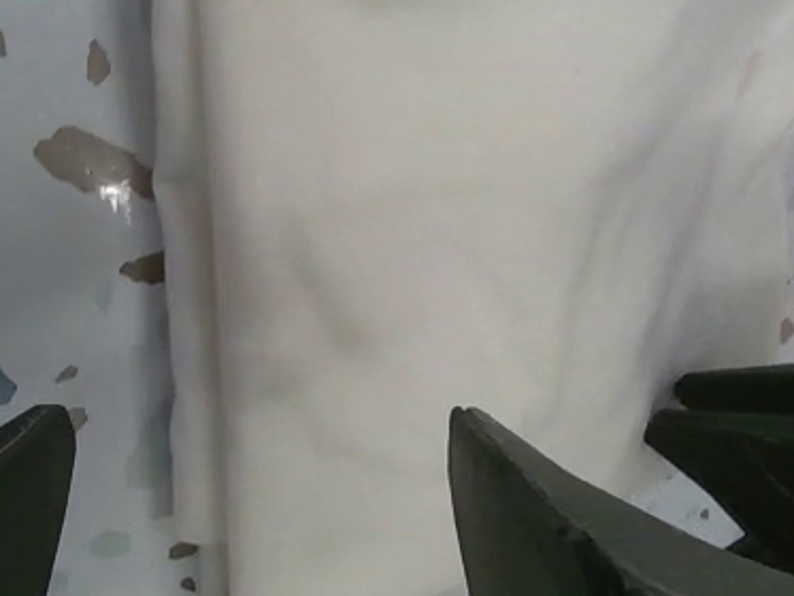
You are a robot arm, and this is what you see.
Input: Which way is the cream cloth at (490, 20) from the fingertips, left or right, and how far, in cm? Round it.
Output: right by 5
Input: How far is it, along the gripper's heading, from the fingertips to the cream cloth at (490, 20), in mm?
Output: 91
